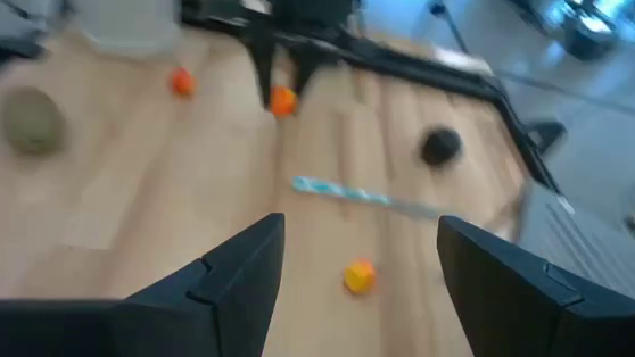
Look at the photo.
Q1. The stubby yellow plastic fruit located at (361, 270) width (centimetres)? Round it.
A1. In reality, the stubby yellow plastic fruit located at (361, 270) is 3 centimetres wide.

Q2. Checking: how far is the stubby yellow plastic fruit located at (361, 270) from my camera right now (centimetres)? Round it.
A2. The range from the camera to the stubby yellow plastic fruit located at (361, 270) is 35 centimetres.

